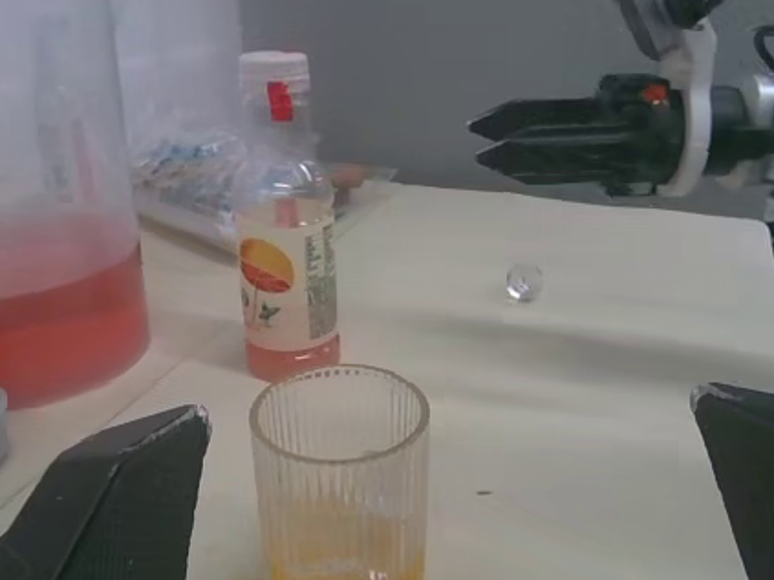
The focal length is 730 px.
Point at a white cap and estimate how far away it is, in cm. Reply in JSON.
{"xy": [262, 68], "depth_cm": 39.8}
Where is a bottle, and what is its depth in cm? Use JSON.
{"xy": [282, 187], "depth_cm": 41.4}
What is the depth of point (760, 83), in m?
0.39
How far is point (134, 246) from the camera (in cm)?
47.7
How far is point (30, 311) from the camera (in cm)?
41.5
